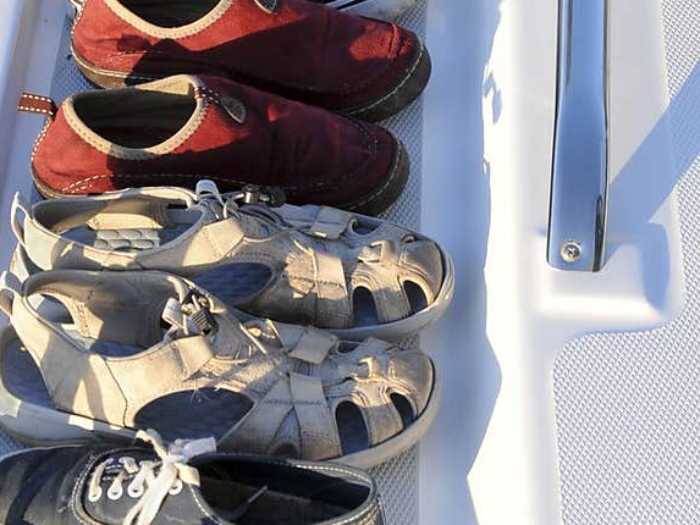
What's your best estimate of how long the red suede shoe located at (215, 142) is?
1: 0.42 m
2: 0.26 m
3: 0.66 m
2
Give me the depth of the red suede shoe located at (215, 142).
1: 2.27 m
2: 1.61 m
2
